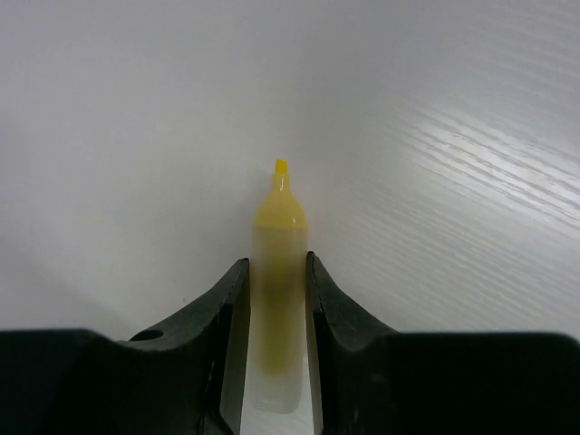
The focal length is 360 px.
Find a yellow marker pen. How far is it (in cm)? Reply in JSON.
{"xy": [281, 226], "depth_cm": 14.6}
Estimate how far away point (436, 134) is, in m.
0.154
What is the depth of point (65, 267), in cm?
19.4
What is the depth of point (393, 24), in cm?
15.4
